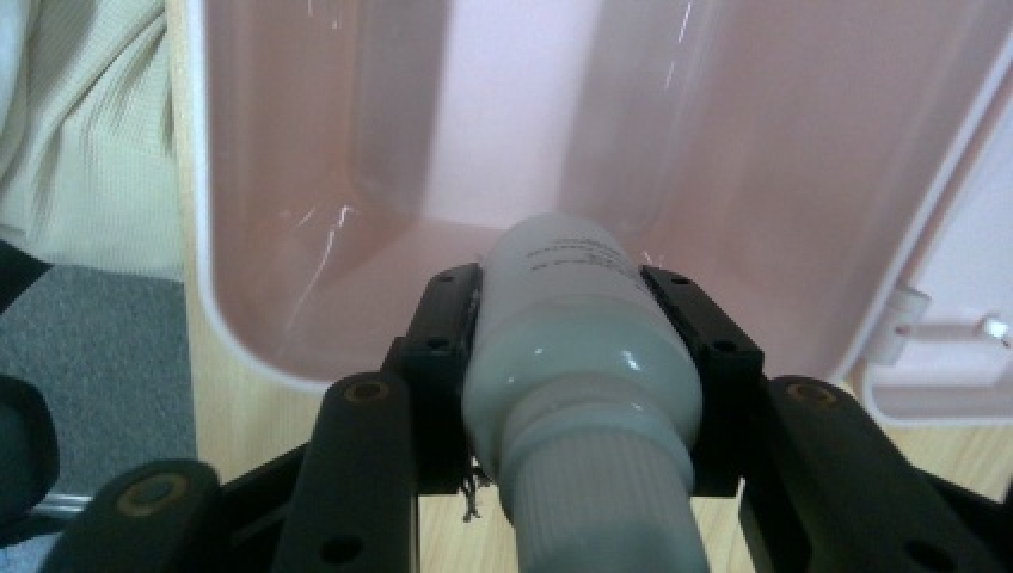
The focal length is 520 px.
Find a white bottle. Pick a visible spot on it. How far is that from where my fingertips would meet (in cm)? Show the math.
Where the fingertips would meet: at (546, 326), depth ≈ 11.2 cm
White bottle: at (581, 383), depth ≈ 6.9 cm
Ahead = object depth − fingertip depth = 6.9 − 11.2 = -4.3 cm
Right of the fingertips ≈ 0.1 cm
Down from the fingertips ≈ 0.4 cm
Distance = √(ahead² + right² + down²) = √((-4.3)² + 0.1² + 0.4²) = 4.3 cm
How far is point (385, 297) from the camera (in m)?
0.19
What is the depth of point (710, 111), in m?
0.22
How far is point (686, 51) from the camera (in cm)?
21.1
